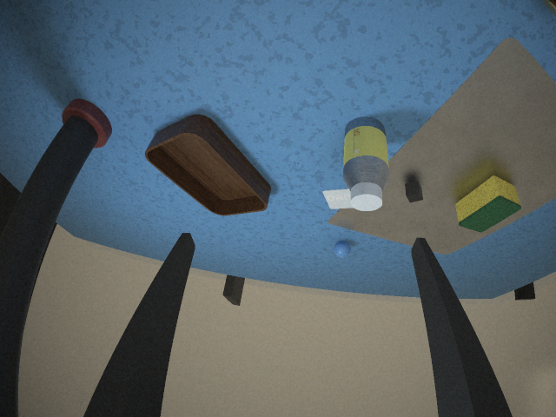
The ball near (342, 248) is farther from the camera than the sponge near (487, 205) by 23.6 centimeters.
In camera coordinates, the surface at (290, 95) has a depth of 26.4 centimeters.
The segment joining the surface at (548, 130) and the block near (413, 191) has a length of 20.5 centimeters.
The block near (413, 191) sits 33.5 centimeters from the camera.
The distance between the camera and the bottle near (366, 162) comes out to 23.6 centimeters.
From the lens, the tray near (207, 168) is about 39.7 centimeters away.
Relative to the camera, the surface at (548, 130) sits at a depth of 19.6 centimeters.
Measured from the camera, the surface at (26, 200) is 22.9 centimeters away.
